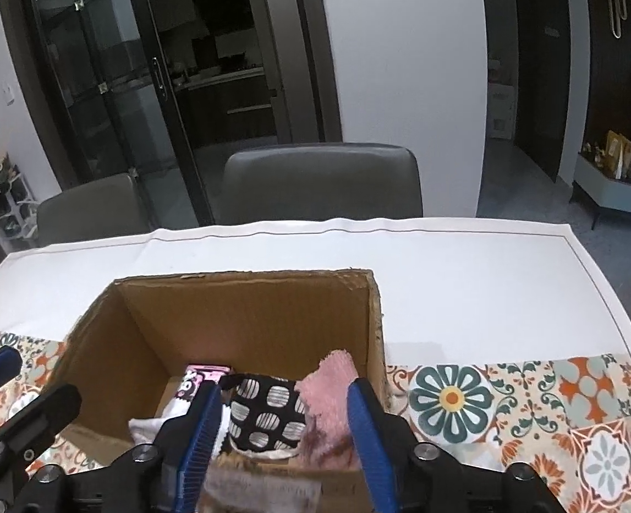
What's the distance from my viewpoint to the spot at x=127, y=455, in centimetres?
The spot at x=127, y=455 lies at roughly 6.4cm from the camera.
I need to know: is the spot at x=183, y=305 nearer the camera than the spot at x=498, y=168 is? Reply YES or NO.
YES
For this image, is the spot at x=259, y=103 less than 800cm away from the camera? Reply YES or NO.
YES
